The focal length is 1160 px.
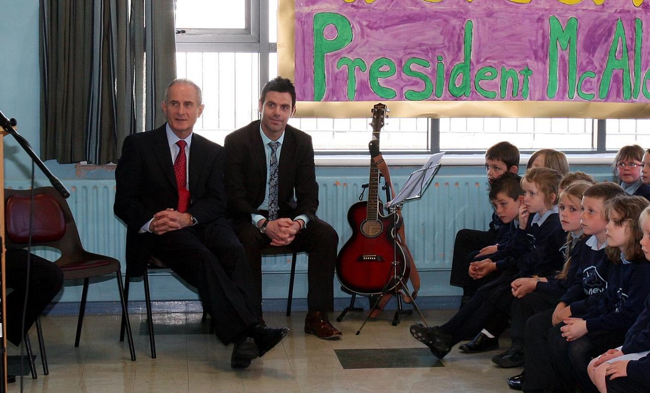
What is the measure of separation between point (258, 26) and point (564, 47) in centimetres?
173

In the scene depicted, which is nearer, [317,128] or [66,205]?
[66,205]

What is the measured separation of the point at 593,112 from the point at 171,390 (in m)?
3.17

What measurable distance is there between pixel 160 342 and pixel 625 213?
252 centimetres

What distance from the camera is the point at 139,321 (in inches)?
243

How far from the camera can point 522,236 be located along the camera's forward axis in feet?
17.4

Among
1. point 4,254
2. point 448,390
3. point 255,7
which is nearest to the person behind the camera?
point 4,254

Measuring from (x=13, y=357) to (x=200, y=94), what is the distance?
1478 mm

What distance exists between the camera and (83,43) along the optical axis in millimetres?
6174

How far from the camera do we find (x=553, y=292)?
15.6ft

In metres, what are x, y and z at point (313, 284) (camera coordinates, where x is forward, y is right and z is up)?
(5.80, -0.06, -0.44)

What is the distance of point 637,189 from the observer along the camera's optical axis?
18.8ft

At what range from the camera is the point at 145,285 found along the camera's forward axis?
5.30 meters

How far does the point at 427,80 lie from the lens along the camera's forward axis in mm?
6545

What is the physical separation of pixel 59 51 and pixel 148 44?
45 cm

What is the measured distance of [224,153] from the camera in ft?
18.6

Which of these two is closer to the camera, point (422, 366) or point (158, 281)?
point (422, 366)

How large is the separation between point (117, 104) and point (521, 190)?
219 cm

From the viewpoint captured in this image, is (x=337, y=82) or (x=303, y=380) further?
(x=337, y=82)

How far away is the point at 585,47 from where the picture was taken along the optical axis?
6589mm

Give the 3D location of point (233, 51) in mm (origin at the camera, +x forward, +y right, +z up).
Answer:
(6591, -509, 814)

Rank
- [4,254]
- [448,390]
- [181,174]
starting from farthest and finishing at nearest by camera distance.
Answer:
1. [181,174]
2. [448,390]
3. [4,254]

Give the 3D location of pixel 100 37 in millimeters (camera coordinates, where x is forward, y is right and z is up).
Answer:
(6168, -1162, 828)
